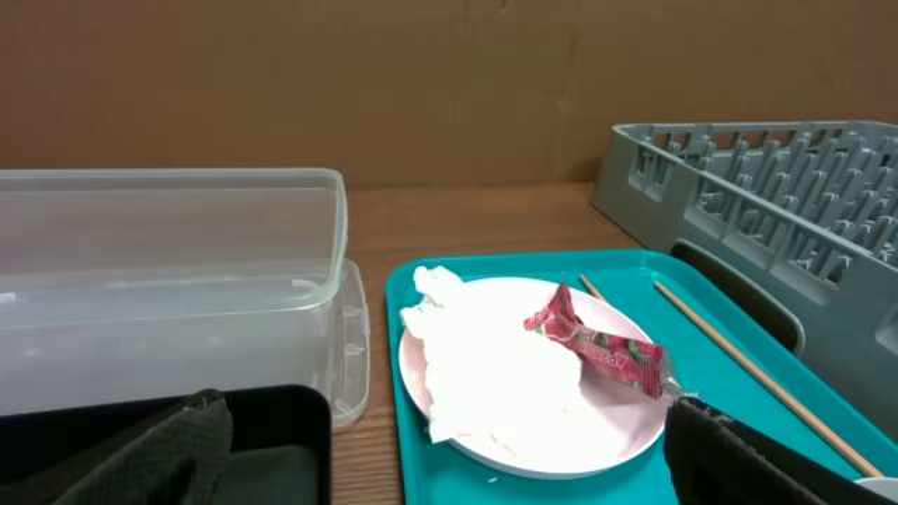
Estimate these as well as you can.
Would the large plate at pixel (618, 422) appear on the right or left if this photo were shown unmirrored?
A: right
B: left
A

Suppose someone pokes the large plate at pixel (618, 422) so it slides right in the picture; does it go away from the centre or toward the centre of the frame?
A: away from the centre
B: toward the centre
A

